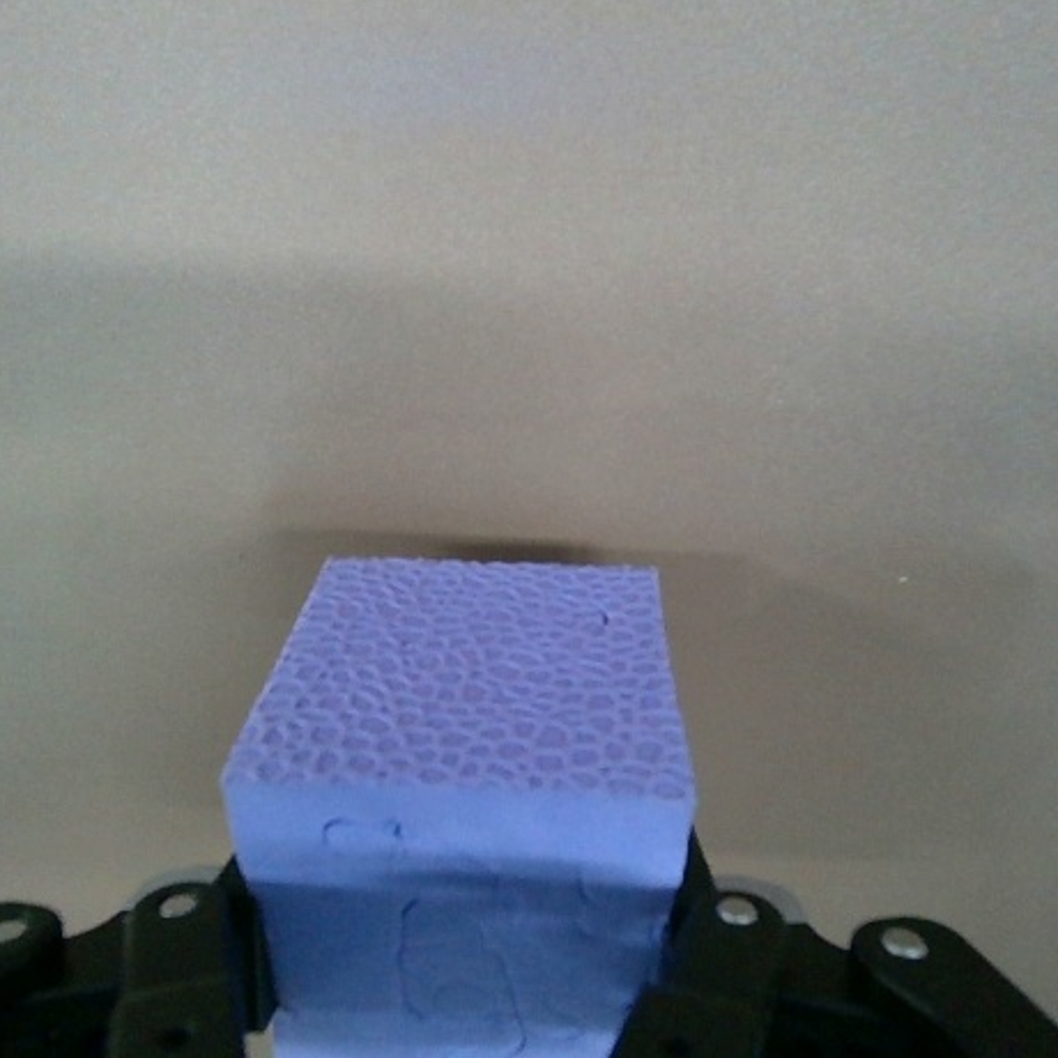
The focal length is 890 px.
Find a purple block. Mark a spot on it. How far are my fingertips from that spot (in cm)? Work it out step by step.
Where the fingertips would meet: pixel (482, 852), depth ≈ 16.4 cm
Purple block: pixel (463, 780), depth ≈ 10.8 cm
Forward = object depth − fingertip depth = 10.8 − 16.4 = -5.6 cm
Right of the fingertips ≈ 0.1 cm
Down from the fingertips ≈ -3.0 cm
Total distance = √(forward² + right² + down²) = √((-5.6)² + 0.1² + (-3.0)²) = 6.4 cm
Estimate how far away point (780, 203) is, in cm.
16.2
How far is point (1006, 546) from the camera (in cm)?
18.8
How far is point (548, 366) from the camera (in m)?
0.177
